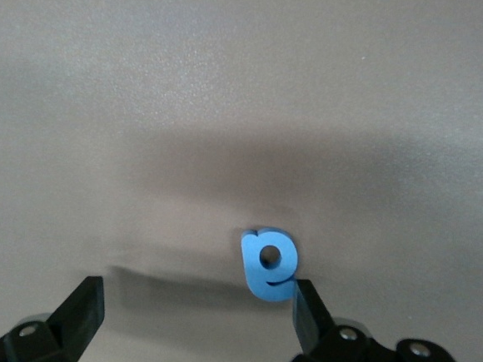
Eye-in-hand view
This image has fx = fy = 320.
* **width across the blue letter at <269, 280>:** 2cm
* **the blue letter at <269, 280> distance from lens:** 15cm
